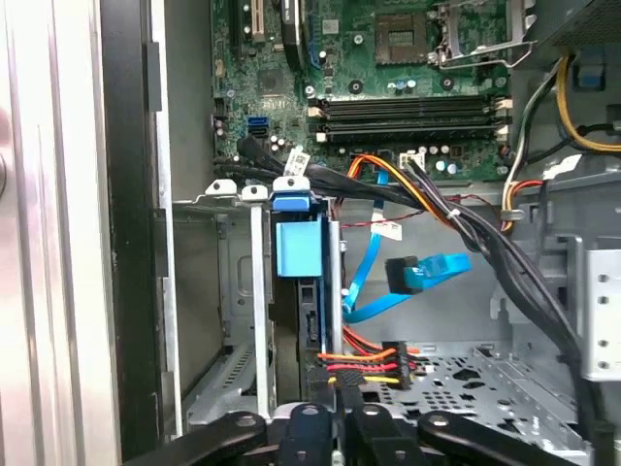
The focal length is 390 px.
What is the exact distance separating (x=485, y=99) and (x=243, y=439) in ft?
1.004

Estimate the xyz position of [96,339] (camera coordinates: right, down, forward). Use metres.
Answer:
(-0.200, 0.096, 0.361)

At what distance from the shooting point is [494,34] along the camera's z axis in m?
0.309

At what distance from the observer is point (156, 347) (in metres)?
0.175

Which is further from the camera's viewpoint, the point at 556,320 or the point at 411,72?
the point at 411,72

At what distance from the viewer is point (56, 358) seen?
36.4 centimetres

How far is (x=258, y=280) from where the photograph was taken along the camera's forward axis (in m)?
0.189

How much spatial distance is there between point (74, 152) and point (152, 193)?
0.242m

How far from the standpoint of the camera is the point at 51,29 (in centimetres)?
35.4

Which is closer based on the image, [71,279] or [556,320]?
[556,320]

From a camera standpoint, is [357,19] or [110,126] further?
[357,19]

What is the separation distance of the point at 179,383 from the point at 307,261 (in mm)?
83

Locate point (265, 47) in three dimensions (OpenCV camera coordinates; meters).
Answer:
(-0.036, -0.160, 0.322)

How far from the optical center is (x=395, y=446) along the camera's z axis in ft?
0.303

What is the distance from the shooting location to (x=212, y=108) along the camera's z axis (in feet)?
1.041

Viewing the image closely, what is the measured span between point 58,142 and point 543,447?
17.08 inches

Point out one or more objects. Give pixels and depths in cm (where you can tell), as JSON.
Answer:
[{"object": "red-yellow-black power plug", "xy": [395, 366], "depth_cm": 19.5}, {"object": "loose blue data cable", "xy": [417, 277]}]

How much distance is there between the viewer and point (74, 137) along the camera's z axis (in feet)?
1.167
